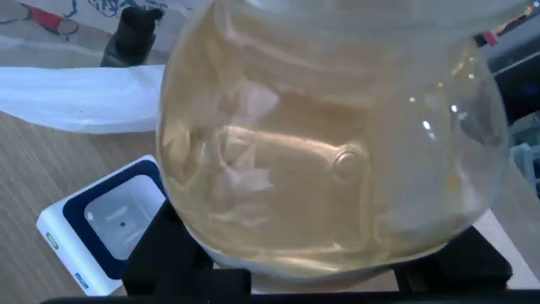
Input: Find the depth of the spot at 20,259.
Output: 25.2 cm.
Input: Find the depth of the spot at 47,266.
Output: 26.0 cm.
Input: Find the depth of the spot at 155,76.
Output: 26.5 cm.
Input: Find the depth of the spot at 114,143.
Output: 33.6 cm.
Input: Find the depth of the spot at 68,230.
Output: 23.3 cm.
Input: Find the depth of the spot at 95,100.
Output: 24.0 cm.
